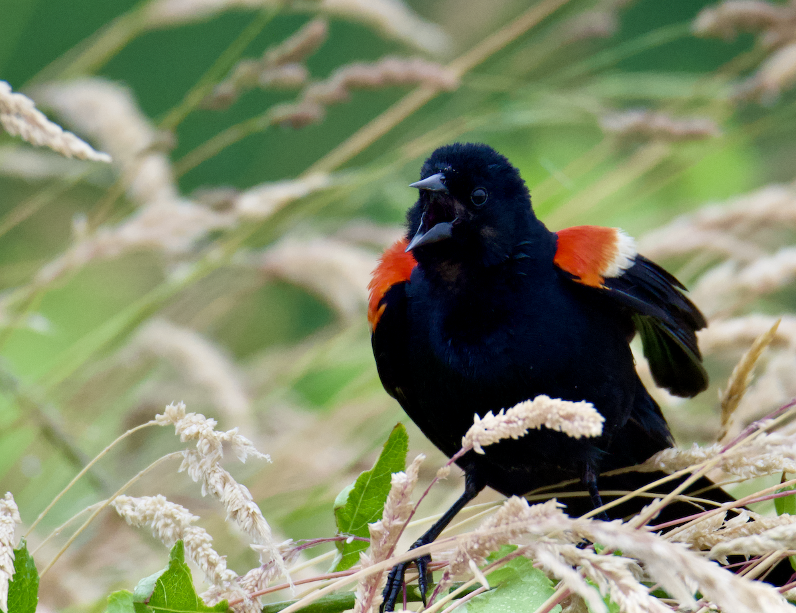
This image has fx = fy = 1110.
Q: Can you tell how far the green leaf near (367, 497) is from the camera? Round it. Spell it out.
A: Thirty-four centimetres
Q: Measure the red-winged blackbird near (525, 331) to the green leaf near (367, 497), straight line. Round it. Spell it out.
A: Eight centimetres
